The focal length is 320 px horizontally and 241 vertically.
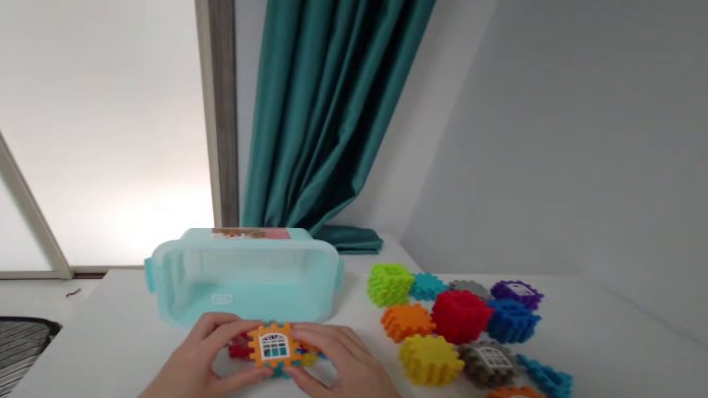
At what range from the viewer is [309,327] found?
0.31 m

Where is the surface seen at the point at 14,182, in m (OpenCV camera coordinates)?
(-1.218, -0.097, 0.890)

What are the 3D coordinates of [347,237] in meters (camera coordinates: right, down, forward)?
(-0.029, 0.187, 1.185)

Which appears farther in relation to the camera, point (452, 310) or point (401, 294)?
point (401, 294)

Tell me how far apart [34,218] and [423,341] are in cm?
147.9

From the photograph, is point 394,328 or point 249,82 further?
point 249,82

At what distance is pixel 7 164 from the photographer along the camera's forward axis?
33.27 inches

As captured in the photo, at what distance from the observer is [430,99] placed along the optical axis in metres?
1.16

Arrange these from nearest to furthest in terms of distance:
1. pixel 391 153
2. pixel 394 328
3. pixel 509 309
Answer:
pixel 394 328, pixel 509 309, pixel 391 153

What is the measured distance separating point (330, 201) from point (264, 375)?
828 millimetres

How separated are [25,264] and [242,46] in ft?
5.18

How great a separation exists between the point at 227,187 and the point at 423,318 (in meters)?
0.84

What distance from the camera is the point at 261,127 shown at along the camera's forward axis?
83.9 cm

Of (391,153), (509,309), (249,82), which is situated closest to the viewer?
(509,309)

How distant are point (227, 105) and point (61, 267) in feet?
4.18

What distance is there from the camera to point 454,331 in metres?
0.46

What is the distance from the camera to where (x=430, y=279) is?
0.58 metres

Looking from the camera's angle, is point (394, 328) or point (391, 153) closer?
point (394, 328)

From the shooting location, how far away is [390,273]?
0.52 meters

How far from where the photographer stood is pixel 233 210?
111.2cm

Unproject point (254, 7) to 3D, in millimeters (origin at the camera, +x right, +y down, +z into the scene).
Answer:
(-256, -644, 831)

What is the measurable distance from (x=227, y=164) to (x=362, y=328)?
79.2 centimetres

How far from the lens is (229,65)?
0.85 meters
